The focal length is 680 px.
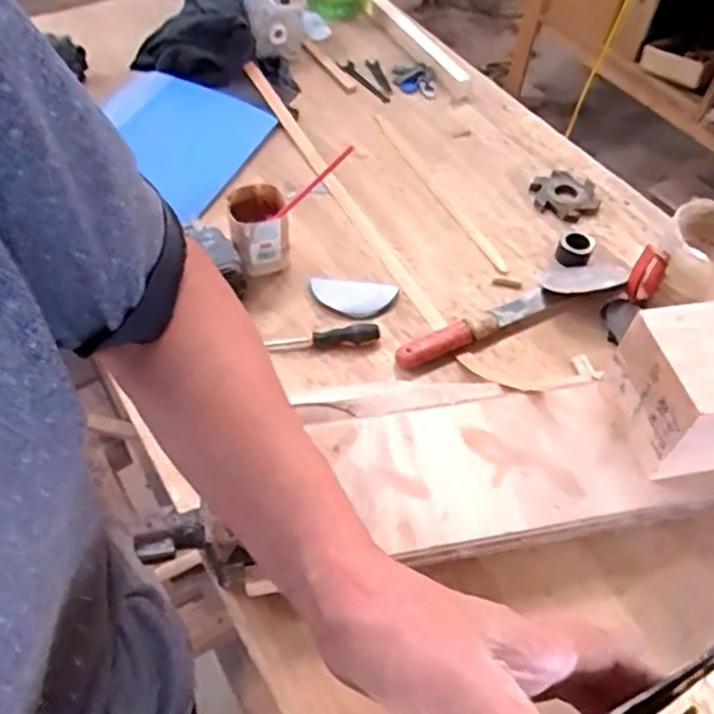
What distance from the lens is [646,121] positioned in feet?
7.895

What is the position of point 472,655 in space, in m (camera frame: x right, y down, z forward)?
(0.042, 0.107, 0.244)

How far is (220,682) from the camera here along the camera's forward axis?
3.902 ft

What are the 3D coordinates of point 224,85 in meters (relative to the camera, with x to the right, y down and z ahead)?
(-0.215, -0.441, 1.102)

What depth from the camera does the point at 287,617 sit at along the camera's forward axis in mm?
641

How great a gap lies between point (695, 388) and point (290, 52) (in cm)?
89.4

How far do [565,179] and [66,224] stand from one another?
0.880 meters

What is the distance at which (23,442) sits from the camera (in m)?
0.271

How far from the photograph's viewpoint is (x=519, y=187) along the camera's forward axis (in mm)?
1035

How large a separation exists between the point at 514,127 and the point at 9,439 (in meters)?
1.016

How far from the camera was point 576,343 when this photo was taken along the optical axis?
0.853 meters

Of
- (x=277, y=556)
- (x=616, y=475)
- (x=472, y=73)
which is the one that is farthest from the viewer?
(x=472, y=73)

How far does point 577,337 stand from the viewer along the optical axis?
2.820 ft

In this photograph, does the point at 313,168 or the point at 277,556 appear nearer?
the point at 277,556

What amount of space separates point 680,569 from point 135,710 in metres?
0.550

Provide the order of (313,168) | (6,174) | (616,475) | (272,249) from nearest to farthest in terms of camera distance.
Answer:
(6,174)
(616,475)
(272,249)
(313,168)

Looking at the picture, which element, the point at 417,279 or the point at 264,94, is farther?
the point at 264,94

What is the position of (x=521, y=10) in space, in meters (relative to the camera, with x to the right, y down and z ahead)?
(0.590, -1.240, 2.429)

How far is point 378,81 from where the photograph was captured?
115.4cm

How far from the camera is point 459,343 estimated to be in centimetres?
81.9

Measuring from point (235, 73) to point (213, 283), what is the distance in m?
0.841

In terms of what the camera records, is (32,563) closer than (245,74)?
Yes

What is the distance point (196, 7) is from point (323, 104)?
0.849ft
